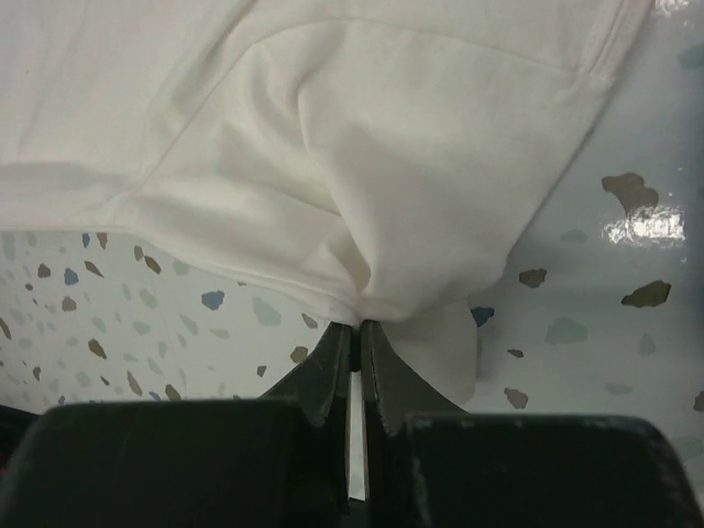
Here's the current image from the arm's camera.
Does the point at 127,342 or the point at 131,70 sit farther from the camera?
The point at 127,342.
Quick one: depth of the point at 471,160, in m?
0.156 metres.
Can you see whether the point at 325,455 or the point at 530,220 is farther from the camera?
The point at 530,220.
Based on this photo, what's the distance between the point at 127,342 and the point at 471,160, in m?
0.266 metres.
